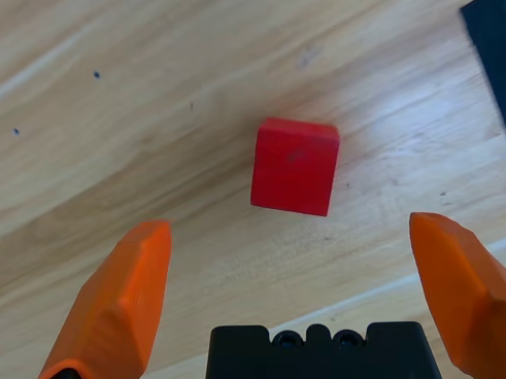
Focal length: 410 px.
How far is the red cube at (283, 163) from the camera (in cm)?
19.7
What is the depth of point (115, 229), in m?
0.266
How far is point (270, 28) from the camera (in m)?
0.216
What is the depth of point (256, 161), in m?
0.199
